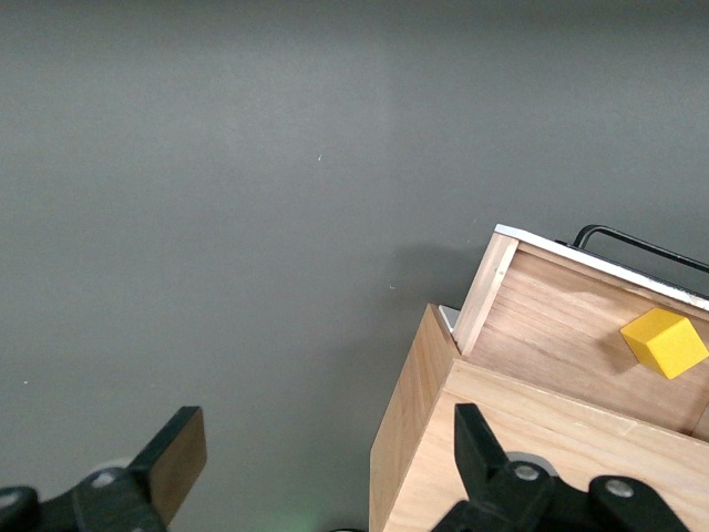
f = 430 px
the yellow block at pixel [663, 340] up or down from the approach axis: down
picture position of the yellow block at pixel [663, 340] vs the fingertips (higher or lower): higher
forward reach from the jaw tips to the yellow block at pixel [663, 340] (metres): 0.269
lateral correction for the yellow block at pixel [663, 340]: right
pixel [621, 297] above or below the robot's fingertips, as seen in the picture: above
